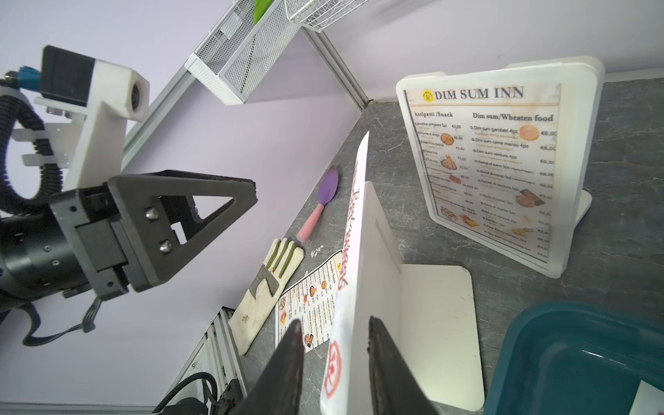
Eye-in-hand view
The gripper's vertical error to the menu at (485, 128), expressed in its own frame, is 1.9 in up.
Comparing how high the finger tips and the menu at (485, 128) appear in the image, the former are lower.
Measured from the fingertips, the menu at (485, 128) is 8.4 in away.
